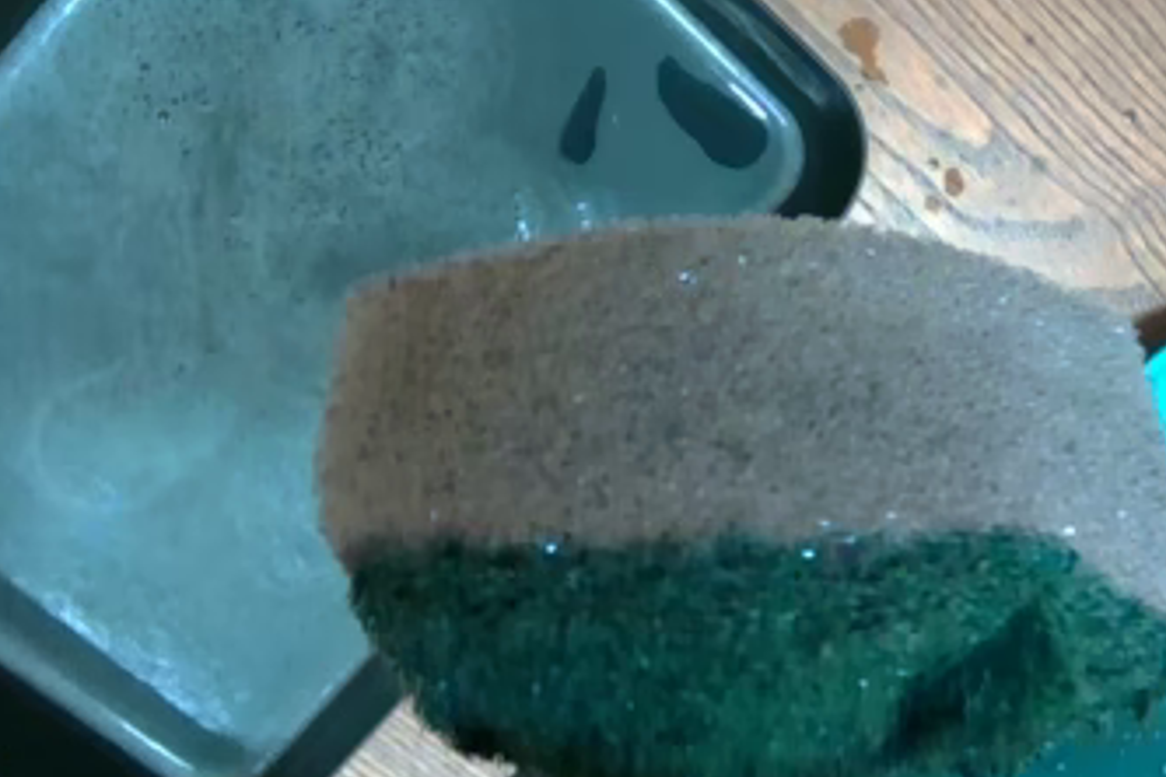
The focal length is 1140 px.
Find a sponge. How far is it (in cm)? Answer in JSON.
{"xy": [758, 530], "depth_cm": 6.3}
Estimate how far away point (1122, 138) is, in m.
0.331
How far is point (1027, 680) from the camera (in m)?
0.072
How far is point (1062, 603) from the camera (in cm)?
7.0
